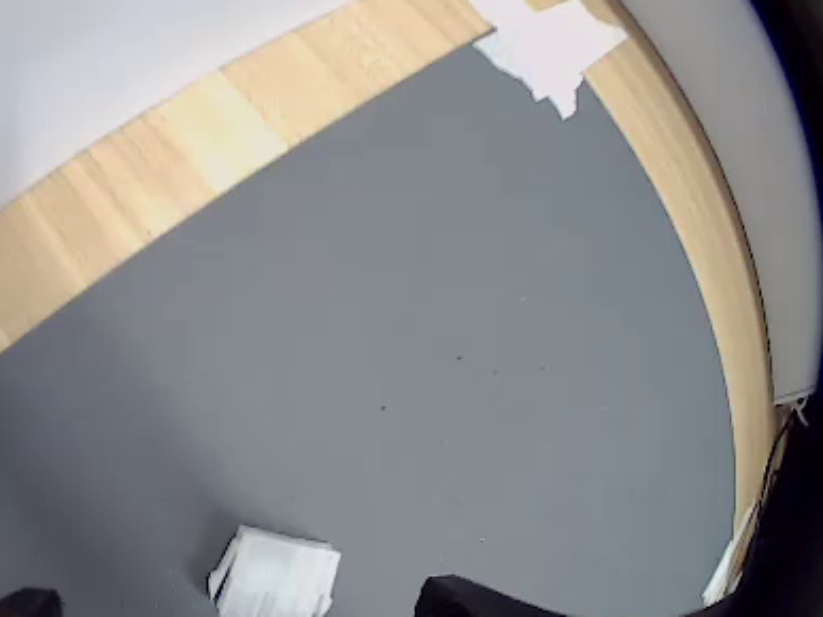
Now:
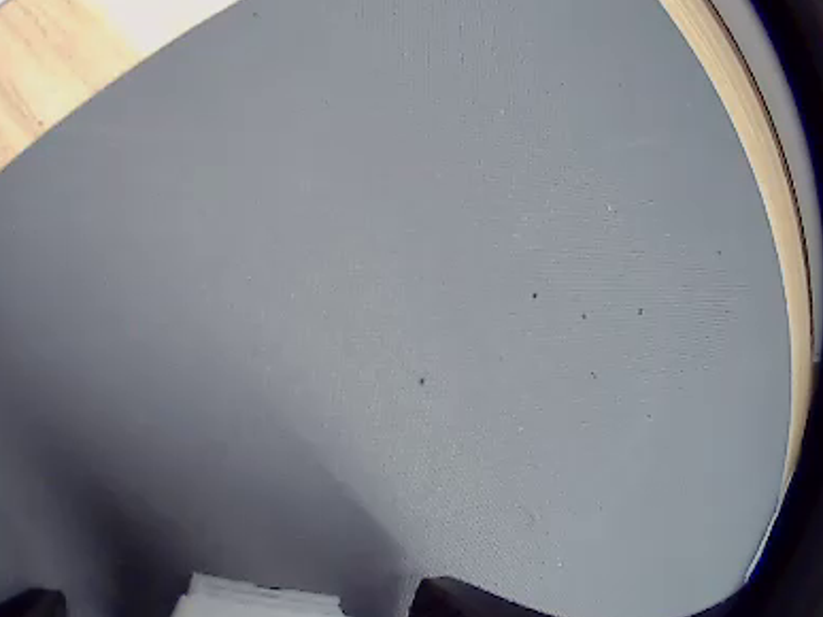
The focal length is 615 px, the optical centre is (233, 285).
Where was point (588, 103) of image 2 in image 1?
[517, 224]
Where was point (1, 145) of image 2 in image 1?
[120, 245]
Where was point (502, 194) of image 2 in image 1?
[442, 294]
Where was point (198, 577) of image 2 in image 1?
[243, 528]
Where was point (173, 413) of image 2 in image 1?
[232, 423]
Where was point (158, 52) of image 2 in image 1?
[227, 191]
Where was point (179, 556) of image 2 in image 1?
[230, 515]
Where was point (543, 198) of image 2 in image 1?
[471, 296]
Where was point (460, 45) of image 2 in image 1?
[425, 189]
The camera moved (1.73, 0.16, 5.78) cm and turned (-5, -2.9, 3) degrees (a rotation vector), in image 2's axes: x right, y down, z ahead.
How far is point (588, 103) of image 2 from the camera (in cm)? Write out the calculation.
Match in image 1: (517, 224)
Lens distortion: too large to triangulate
Depth by eye ≈ 9.7 cm
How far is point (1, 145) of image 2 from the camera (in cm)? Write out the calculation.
Match in image 1: (120, 245)
Lens distortion: too large to triangulate
Depth by eye ≈ 9.1 cm
